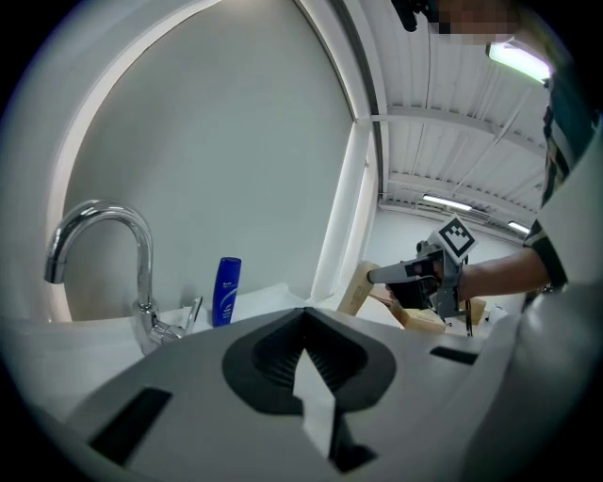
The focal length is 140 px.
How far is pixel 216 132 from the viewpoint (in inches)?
12.91

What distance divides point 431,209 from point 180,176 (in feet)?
17.132

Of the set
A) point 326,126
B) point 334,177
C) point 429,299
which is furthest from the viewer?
point 334,177

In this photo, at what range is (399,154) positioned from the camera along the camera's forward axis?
2122 millimetres

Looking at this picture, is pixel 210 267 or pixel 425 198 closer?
pixel 210 267

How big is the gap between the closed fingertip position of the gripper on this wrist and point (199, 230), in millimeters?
426

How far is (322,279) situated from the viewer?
1.322 m

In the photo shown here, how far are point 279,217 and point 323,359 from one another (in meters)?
0.661

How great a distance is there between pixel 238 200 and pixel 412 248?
15.370ft

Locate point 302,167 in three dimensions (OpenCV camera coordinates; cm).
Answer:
(-0.2, -43.1, 76.7)

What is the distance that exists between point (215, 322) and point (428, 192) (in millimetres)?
4341

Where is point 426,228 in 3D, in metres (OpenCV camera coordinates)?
(3.722, -0.398, 3.506)

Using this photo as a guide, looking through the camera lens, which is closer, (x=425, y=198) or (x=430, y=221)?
(x=425, y=198)

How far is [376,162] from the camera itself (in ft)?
7.093

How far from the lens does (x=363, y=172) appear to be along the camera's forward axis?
1.406 meters

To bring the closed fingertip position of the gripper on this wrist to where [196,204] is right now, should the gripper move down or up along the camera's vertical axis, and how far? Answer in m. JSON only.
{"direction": "up", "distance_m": 0.160}

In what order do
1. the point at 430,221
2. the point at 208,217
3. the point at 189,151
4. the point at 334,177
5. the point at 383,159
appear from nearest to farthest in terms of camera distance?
the point at 189,151 < the point at 208,217 < the point at 334,177 < the point at 383,159 < the point at 430,221

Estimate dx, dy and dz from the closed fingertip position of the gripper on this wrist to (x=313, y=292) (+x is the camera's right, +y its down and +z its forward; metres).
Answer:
(0.090, 0.444, 1.227)

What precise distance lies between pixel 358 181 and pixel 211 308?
4.965 feet

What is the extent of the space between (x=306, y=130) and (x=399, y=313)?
2.170 m

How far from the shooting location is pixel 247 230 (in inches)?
21.32

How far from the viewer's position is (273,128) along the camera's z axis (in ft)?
1.662

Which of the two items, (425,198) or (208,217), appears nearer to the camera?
(208,217)

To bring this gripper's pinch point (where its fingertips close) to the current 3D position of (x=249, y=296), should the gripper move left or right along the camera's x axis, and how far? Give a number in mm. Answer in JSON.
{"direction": "left", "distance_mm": 184}

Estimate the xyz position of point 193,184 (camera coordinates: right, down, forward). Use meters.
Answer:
(-0.309, -0.159, 0.327)

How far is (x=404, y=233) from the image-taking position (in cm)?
373.5

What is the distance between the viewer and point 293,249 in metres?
0.888
